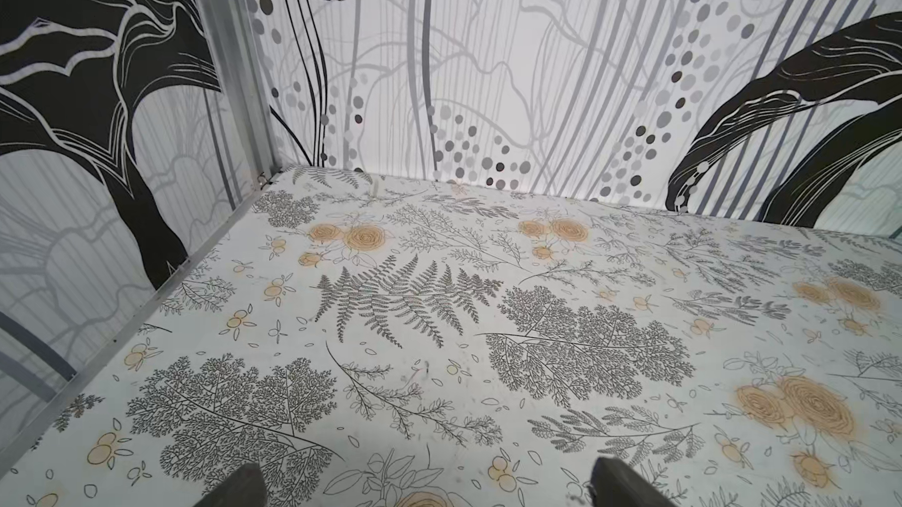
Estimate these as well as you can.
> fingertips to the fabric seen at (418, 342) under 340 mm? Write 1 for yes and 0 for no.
1
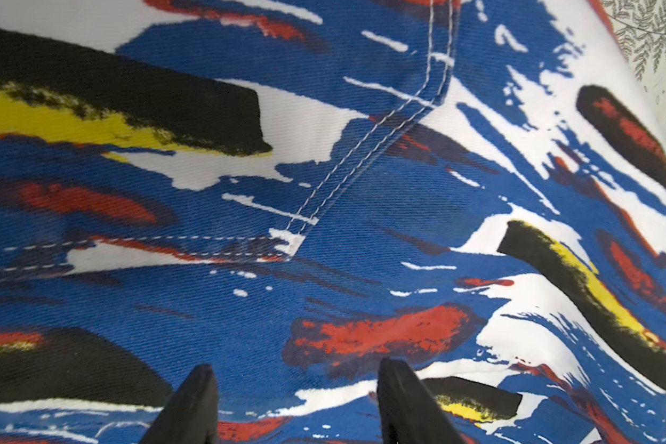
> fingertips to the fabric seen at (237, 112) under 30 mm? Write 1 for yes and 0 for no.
0
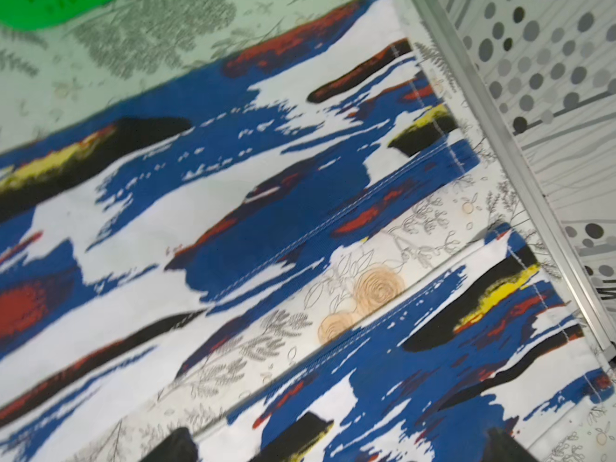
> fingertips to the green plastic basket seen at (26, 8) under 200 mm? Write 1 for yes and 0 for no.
0
